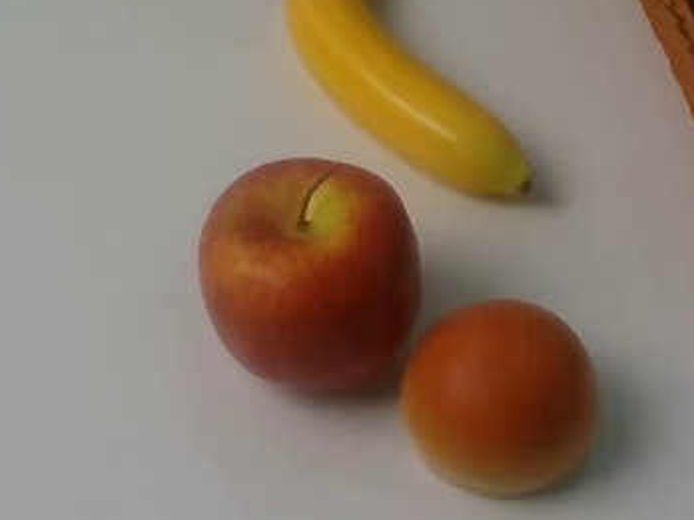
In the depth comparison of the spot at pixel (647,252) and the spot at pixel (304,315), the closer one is the spot at pixel (304,315).
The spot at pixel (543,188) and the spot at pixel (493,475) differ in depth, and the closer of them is the spot at pixel (493,475).
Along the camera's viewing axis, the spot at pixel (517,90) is 55 centimeters out.
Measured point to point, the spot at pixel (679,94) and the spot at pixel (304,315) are 24 centimeters apart.
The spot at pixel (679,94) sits 55 centimeters from the camera.
